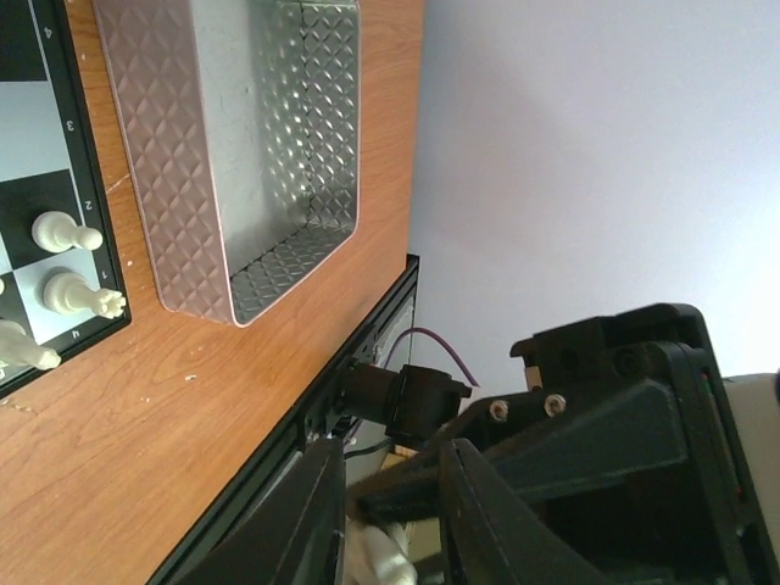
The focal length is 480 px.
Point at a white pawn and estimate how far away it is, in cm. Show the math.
Location: (55, 230)
Opposite edges: (34, 221), (92, 250)
Apparent size = √((92 − 34)² + (250 − 221)²) = 65 px
Physical size ≈ 2.3 cm
Distance = focal length × physical size ÷ apparent size = 480 × 2.3 ÷ 65 = 17.0 cm
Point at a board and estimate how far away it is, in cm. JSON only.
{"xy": [50, 171], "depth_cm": 17.9}
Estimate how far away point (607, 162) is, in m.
0.656
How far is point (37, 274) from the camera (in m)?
0.181
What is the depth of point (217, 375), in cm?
33.6
